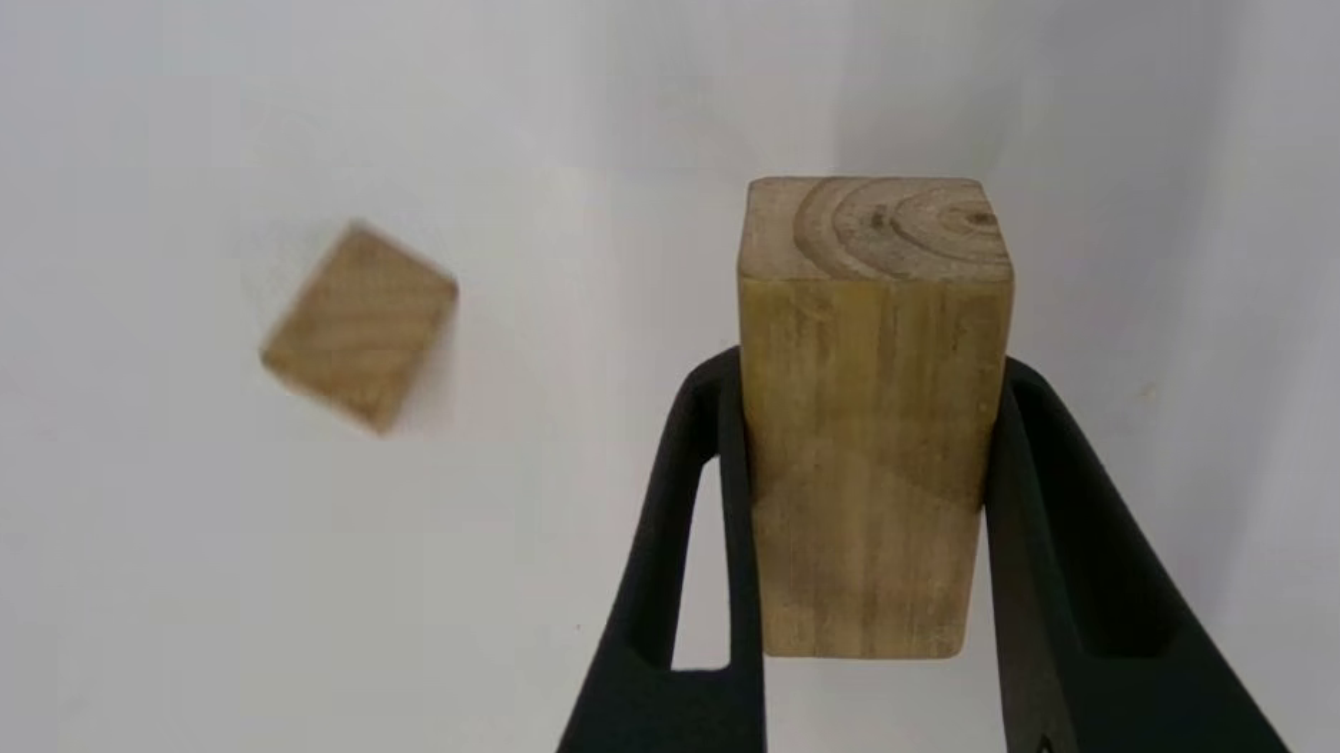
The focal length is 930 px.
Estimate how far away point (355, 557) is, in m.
0.24
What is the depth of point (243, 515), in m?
0.24
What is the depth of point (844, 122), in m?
0.17
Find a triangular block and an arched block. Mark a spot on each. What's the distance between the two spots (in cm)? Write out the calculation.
Triangular block: pixel (359, 326), depth ≈ 18.9 cm
Arched block: pixel (874, 423), depth ≈ 10.9 cm
Difference across the image ≈ 10.1 cm
Depth difference = 18.9 - 10.9 = 8.0 cm
Total distance = √(difference across the image² + depth difference²) = √(10.1² + 8.0²) = 12.9 cm
